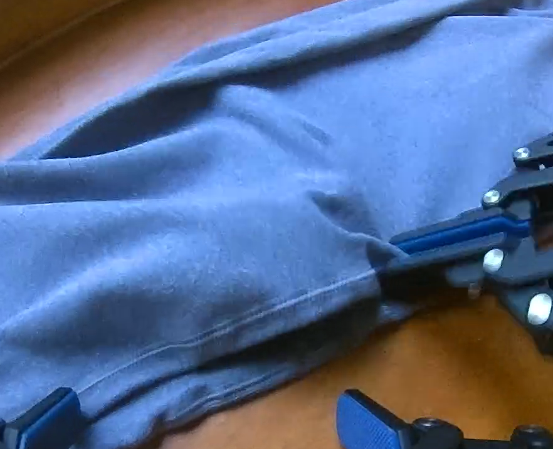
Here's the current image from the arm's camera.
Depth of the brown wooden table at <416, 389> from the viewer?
16.2cm
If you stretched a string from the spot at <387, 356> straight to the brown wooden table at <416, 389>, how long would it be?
1.8cm
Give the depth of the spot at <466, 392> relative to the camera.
16.3cm
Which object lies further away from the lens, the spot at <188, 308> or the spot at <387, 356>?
the spot at <387, 356>
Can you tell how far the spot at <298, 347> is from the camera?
15.3cm
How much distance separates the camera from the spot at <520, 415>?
15.8cm
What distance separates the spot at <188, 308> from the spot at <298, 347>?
4.0cm
